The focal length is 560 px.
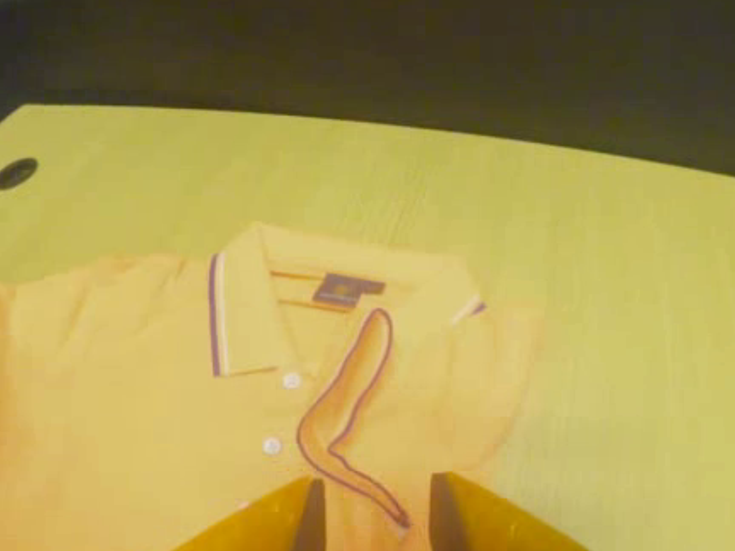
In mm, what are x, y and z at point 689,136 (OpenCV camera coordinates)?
(295, -141, 421)

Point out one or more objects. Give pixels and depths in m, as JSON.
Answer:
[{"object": "pale wooden table", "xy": [678, 308], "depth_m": 0.331}, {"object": "orange polo shirt", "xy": [99, 427], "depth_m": 0.279}]

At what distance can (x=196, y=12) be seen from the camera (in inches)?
17.94

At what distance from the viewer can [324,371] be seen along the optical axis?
30.8 cm

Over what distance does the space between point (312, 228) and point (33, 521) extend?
302mm

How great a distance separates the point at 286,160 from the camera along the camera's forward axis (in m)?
0.483

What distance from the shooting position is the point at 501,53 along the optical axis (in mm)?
414

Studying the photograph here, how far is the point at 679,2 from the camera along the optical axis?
31.8 cm

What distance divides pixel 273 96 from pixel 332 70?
0.266 feet

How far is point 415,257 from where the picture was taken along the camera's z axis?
1.212 feet

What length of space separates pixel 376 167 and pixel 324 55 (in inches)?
5.25

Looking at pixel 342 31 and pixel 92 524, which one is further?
pixel 342 31

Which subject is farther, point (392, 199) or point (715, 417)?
point (392, 199)

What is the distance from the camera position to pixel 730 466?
0.786 ft

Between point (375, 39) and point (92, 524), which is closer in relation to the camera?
point (92, 524)

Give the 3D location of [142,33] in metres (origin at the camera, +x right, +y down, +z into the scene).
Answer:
(-0.243, -0.291, 0.495)

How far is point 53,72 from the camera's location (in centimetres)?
56.9

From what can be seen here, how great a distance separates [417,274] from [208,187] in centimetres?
21.7
